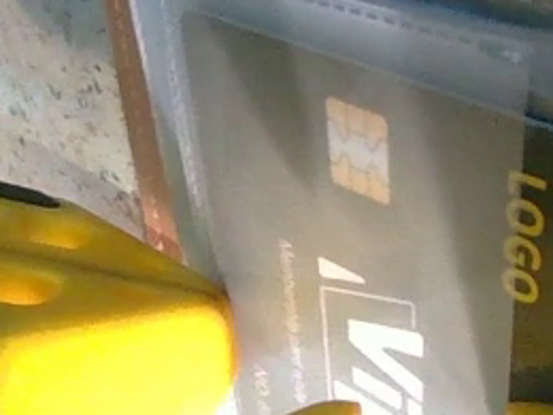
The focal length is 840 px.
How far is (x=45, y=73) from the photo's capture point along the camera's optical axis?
0.162 meters

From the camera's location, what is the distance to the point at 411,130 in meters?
0.082

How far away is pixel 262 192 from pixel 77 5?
0.056 m

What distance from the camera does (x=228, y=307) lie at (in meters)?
0.124

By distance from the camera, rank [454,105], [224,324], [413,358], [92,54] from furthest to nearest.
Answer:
1. [92,54]
2. [224,324]
3. [413,358]
4. [454,105]

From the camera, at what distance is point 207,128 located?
0.359 feet

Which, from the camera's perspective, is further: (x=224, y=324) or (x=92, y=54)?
(x=92, y=54)

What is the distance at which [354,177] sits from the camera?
0.301 feet

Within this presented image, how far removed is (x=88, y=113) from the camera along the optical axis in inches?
6.14

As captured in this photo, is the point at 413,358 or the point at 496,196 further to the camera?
the point at 413,358

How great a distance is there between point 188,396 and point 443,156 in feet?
0.187

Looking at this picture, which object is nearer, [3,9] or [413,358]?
[413,358]

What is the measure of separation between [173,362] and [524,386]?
0.049 metres

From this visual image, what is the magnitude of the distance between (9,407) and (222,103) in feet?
0.135

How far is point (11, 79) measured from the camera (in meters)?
0.175

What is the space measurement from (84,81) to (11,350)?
0.065m

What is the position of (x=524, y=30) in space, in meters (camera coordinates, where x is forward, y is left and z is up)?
(0.069, -0.021, 0.015)

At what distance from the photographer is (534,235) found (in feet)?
0.250

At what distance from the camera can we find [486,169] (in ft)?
0.253

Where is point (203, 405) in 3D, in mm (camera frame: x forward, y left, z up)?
(123, 10, -27)

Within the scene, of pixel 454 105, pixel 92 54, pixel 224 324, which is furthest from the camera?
pixel 92 54

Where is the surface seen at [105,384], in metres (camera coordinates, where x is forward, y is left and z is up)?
(0.109, 0.020, -0.021)

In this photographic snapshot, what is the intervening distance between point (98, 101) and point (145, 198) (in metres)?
0.021
